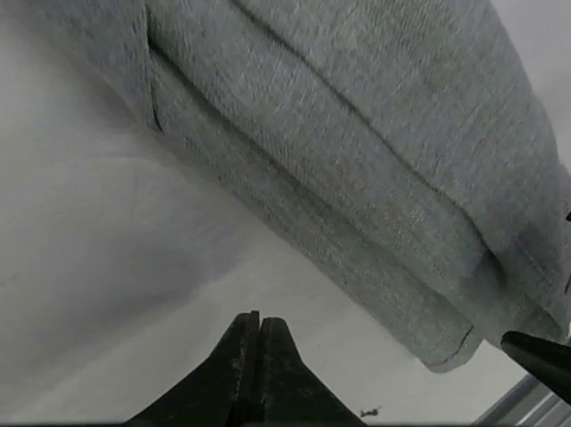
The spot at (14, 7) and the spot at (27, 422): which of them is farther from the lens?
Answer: The spot at (27, 422), I'd say.
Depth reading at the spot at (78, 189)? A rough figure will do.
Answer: Estimated at 130 mm.
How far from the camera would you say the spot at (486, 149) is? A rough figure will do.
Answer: Roughly 171 mm.
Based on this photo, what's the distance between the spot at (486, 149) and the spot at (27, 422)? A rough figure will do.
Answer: Looks like 155 mm.
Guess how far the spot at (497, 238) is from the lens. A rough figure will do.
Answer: The camera is 189 mm from the spot at (497, 238).
